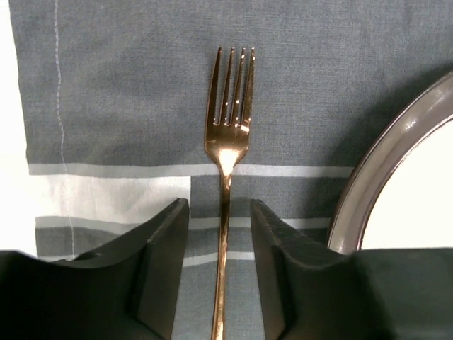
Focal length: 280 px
> Report the distance the copper fork lies ahead of the fingertips along the gripper's heading. (Unit: inches) Leave out the unit.
1.0
